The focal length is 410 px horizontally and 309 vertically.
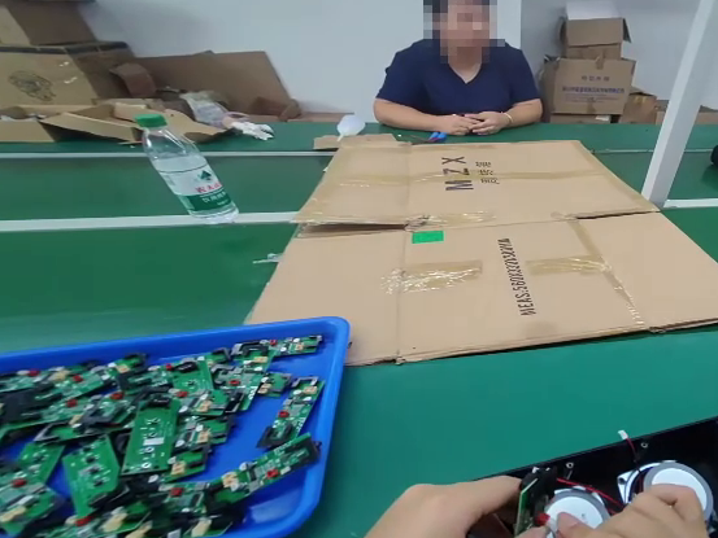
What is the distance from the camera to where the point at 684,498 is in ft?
0.616

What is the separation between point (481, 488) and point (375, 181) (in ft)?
2.650

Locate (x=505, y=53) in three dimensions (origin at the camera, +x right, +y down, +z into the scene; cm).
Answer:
(41.4, -91.0, 119.4)

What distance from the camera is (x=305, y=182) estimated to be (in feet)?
3.787

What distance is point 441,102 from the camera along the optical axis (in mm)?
1322

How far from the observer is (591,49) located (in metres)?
2.315

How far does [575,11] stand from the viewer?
2.306m

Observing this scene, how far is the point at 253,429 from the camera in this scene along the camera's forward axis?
462 millimetres

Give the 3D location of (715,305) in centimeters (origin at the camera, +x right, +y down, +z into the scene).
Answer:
(43.8, 7.4, 41.5)

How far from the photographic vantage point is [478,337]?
1.585ft

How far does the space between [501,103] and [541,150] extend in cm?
43.3

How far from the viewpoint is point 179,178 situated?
813mm

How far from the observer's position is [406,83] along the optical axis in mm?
1323

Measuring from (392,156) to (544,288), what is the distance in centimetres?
69.3

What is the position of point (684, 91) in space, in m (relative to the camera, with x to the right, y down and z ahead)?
(0.480, -0.379, 0.492)

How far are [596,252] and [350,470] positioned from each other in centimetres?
45.9
